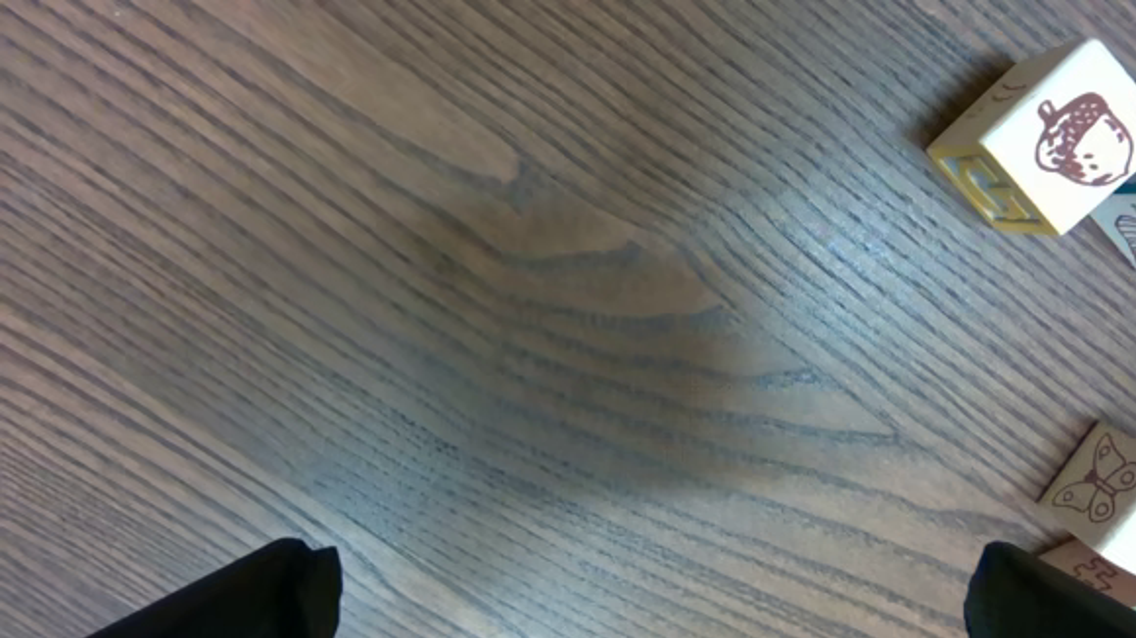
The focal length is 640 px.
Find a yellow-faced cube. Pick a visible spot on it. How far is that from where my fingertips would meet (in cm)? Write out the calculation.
Where the fingertips would meet: at (624, 579), depth: about 9.5 cm
Yellow-faced cube: at (1064, 128), depth: about 13.8 cm
Ahead = object depth - fingertip depth = 13.8 - 9.5 = 4.3 cm
Right of the fingertips: about 9.6 cm
Down from the fingertips: about -8.3 cm
Straight-line distance = sqrt(ahead^2 + right^2 + down^2) = sqrt(4.3^2 + 9.6^2 + (-8.3)^2) = 13.4 cm
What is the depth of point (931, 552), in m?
0.20
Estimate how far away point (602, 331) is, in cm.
18.2
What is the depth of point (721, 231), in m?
0.17
